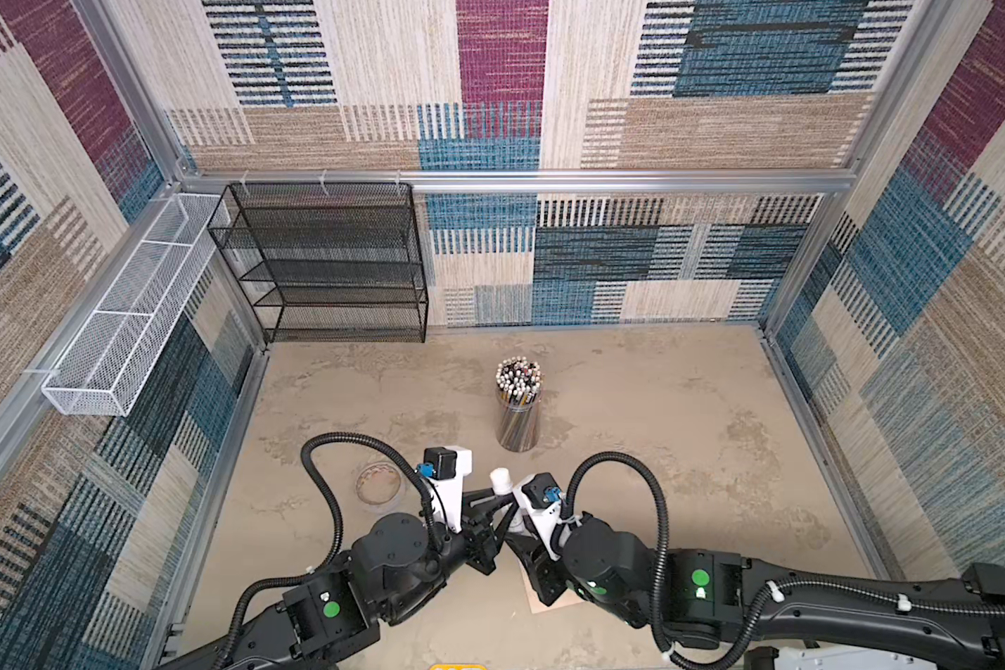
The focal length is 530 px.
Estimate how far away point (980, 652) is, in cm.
41.4
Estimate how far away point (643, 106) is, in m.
0.879
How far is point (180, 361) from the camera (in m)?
0.963
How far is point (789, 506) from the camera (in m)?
0.948
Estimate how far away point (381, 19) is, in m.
0.766
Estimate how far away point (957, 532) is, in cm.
77.2
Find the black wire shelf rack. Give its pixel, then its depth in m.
(314, 262), 1.115 m
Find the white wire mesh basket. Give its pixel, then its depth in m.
(99, 371), 0.713 m
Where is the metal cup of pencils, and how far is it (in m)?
(518, 379), 0.890 m
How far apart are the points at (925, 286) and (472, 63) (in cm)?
77.1
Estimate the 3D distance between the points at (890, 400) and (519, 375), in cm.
62.9
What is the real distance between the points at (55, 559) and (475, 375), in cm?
73.4
